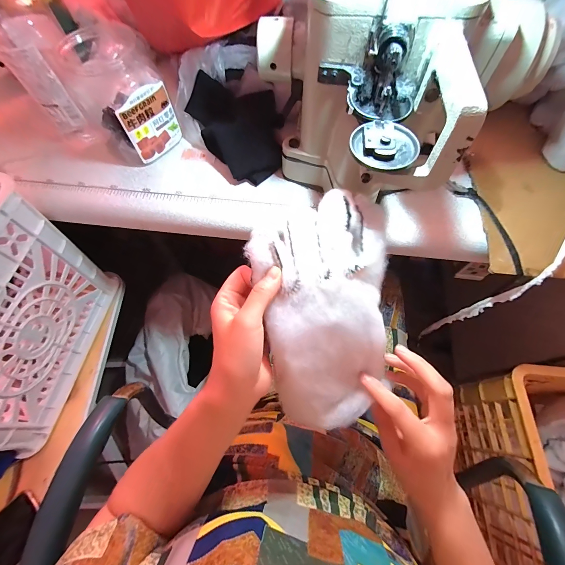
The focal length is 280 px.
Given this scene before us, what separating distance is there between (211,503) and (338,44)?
1.578ft

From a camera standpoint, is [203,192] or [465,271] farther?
[465,271]

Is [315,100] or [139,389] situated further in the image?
[139,389]

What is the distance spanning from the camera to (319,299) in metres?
0.245

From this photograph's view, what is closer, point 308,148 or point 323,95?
point 323,95

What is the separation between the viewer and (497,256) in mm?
357

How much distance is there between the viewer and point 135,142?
39.5 cm

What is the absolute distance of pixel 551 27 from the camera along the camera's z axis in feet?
0.895

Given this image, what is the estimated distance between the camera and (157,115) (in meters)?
0.397

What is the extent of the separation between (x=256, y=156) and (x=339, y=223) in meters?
0.215

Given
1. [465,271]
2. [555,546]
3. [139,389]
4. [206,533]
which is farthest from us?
[465,271]

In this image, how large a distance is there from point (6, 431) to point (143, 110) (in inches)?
19.07

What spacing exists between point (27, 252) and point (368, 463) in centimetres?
53.6

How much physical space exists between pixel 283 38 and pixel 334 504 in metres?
0.508

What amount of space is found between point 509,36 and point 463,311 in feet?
1.147

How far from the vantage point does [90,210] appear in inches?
16.46

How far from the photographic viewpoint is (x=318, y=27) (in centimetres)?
25.2

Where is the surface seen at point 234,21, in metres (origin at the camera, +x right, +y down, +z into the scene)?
(-0.068, -0.364, 0.390)

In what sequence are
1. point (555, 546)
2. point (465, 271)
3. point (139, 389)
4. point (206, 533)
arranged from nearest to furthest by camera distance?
point (206, 533) < point (555, 546) < point (139, 389) < point (465, 271)

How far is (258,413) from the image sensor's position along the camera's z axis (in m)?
0.410

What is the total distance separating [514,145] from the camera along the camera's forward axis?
41.5 cm

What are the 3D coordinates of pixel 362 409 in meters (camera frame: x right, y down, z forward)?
(0.079, 0.126, 0.277)

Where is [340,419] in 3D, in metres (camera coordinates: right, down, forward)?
(0.058, 0.137, 0.279)
